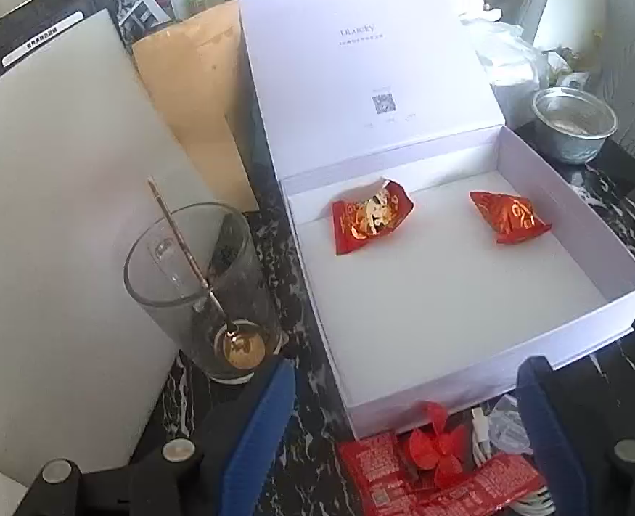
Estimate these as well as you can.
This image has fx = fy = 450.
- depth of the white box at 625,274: 0.26 metres.
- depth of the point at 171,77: 0.35 metres.
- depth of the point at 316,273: 0.37 metres.
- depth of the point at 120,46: 0.32 metres.
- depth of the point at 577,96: 0.42 metres.
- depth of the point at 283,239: 0.42 metres.
